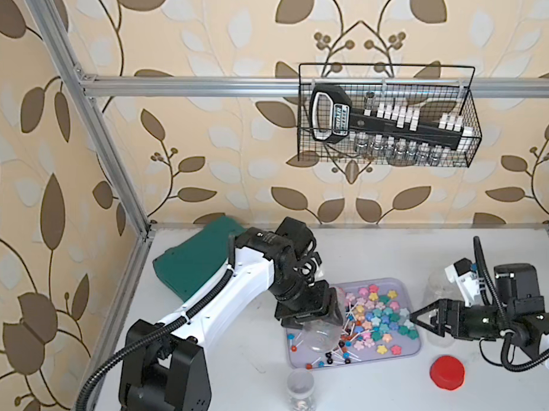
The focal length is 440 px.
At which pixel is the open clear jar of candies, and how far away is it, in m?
(301, 384), 0.846 m
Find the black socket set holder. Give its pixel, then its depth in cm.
(397, 131), 84.6 cm
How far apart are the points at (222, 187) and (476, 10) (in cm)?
70.6
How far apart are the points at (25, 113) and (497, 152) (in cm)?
101.3
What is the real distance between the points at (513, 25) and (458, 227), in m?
0.546
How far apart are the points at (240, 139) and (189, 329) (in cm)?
66.3
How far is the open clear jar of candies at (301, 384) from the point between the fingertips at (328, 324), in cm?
12.7
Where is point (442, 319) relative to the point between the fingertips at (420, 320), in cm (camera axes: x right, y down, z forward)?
1.7, -1.3, -9.4
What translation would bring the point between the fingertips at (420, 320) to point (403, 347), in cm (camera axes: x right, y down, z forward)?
-1.2, 7.6, 12.7
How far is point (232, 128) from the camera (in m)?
1.030
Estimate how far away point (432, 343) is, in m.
0.995
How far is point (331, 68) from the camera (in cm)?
91.9
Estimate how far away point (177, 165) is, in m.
1.114
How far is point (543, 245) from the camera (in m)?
1.194
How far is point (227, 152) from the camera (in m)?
1.081
